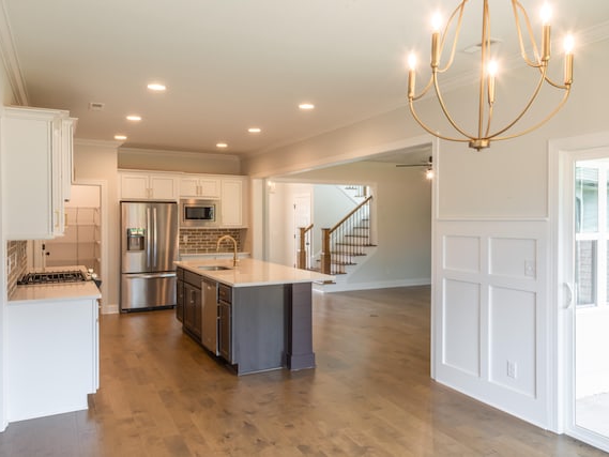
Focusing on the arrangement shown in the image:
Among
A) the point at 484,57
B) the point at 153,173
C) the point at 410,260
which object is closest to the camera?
the point at 484,57

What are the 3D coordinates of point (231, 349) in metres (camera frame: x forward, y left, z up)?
(4.53, 0.66, -1.10)

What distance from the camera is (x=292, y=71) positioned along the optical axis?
3956 mm

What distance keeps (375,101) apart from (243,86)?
1296 millimetres

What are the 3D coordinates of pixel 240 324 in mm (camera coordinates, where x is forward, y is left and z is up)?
(4547, 586, -881)

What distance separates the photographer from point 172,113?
553cm

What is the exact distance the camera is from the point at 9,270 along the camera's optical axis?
12.7 feet

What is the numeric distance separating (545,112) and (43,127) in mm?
3535

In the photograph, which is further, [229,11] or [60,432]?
[60,432]

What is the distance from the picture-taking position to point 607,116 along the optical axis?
9.81ft

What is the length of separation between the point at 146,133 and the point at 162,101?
1.96m

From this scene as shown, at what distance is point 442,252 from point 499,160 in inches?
37.2

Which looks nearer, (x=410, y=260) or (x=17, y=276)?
(x=17, y=276)

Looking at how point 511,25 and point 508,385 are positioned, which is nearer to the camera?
point 511,25

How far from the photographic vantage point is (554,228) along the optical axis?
3.30 meters

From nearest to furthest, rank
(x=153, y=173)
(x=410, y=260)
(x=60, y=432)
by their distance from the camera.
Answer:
(x=60, y=432)
(x=153, y=173)
(x=410, y=260)

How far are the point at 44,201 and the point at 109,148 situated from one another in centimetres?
412

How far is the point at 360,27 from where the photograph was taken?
3050mm

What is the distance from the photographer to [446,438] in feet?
10.5

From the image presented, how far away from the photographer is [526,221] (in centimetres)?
349

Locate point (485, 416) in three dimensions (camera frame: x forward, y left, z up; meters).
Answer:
(3.55, -1.31, -1.36)

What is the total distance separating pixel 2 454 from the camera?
306cm

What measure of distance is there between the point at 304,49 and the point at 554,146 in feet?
6.02
